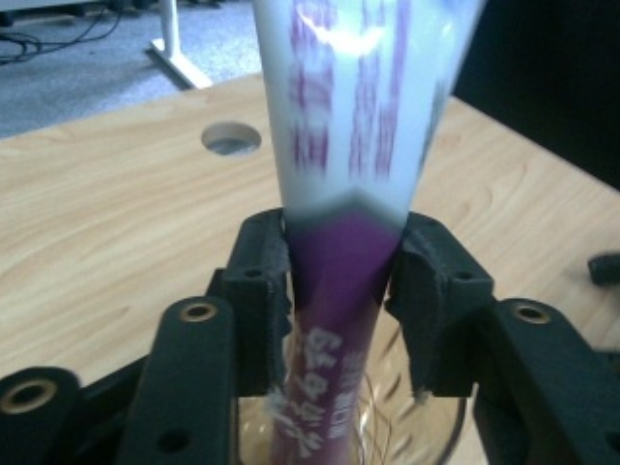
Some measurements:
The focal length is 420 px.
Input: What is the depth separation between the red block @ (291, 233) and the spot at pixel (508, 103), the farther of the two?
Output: red block not found
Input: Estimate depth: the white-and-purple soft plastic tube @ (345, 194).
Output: 8.2 cm
